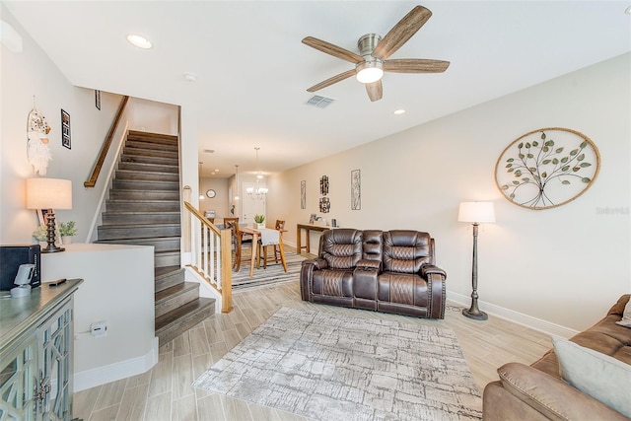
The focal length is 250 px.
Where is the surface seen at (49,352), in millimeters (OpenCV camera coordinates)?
(-1209, 646, 1124)

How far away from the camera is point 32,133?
191 centimetres

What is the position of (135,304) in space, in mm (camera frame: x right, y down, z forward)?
(-1494, 778, 2051)

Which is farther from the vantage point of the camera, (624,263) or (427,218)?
(427,218)

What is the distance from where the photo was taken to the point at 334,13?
66.5 inches

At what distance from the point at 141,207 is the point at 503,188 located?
201 inches

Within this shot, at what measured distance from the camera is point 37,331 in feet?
3.30

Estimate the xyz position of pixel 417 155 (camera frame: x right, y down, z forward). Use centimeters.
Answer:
(168, -91, 405)

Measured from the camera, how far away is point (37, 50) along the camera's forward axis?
2.02 meters

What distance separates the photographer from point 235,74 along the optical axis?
8.07 ft

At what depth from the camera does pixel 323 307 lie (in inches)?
134

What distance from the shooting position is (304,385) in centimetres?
188

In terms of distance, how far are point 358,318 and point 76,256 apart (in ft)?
9.06

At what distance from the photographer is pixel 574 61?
2.32 m

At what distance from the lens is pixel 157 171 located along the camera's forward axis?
4.63m

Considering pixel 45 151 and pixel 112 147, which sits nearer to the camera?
pixel 45 151

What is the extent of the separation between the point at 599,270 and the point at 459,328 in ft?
4.59

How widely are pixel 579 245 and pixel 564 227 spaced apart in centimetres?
20

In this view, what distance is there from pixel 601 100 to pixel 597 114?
0.45 ft

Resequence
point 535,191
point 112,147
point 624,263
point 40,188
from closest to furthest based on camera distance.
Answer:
point 40,188
point 624,263
point 535,191
point 112,147

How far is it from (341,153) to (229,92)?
3377mm

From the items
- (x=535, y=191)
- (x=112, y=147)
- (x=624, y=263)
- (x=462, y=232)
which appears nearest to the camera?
(x=624, y=263)

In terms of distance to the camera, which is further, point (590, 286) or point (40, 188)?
point (590, 286)
